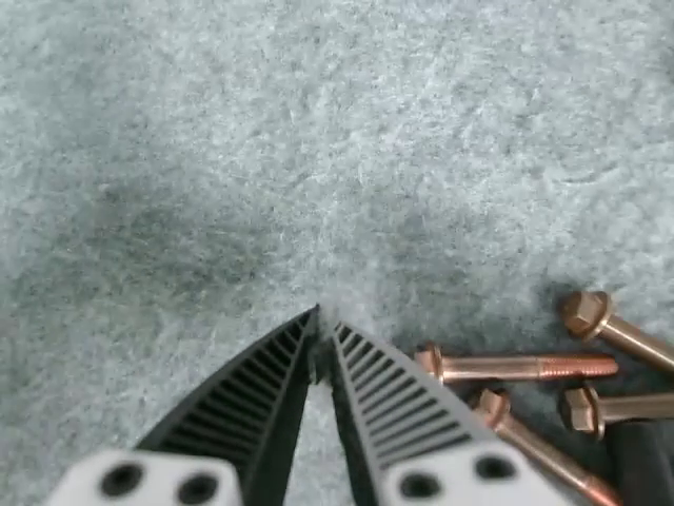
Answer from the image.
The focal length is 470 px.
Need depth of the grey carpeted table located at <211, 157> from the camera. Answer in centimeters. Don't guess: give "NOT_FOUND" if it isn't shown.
The range from the camera to the grey carpeted table located at <211, 157> is 19.7 cm.

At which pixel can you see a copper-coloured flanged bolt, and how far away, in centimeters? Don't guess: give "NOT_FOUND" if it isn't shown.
<515, 367>, 17.3 cm

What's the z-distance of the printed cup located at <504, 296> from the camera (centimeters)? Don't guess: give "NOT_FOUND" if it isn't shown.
NOT_FOUND

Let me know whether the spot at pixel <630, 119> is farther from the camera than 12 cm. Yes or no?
Yes.

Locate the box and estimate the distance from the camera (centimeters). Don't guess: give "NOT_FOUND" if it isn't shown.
NOT_FOUND

